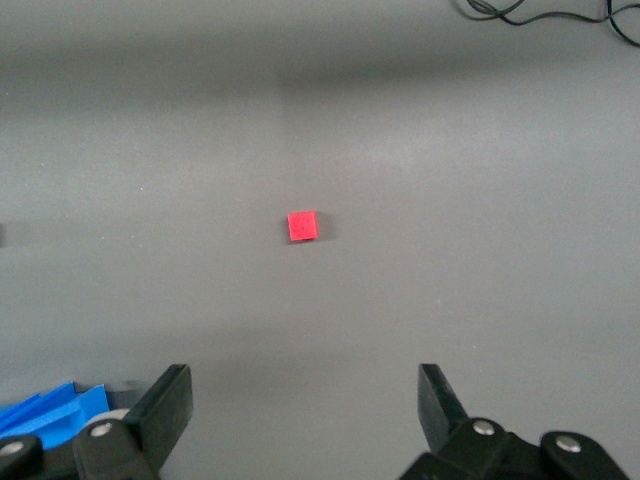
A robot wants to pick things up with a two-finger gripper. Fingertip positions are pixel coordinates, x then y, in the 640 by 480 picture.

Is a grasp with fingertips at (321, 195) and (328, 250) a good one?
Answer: No

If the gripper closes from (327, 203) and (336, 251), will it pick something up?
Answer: No

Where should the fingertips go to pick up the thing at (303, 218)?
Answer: [[283, 227], [323, 223]]

